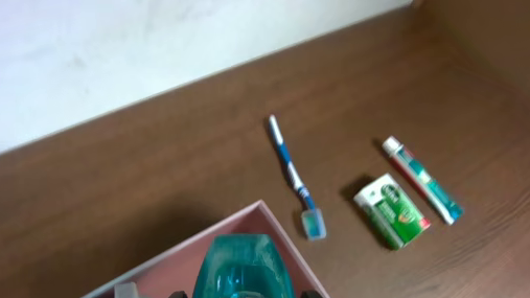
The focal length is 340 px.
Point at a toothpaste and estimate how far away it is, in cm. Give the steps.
Position in the image: (409, 165)
Edge pixels: (385, 141), (456, 217)
Span in pixels = √((456 - 385)² + (217 - 141)²) = 104 px
Physical span ≈ 14.4 cm
Distance from the camera = focal length × physical span / span in pixels = 340 × 14.4 / 104 = 47.1 cm
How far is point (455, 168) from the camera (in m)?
0.516
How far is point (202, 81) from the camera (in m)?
0.516
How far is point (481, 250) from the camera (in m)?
0.462
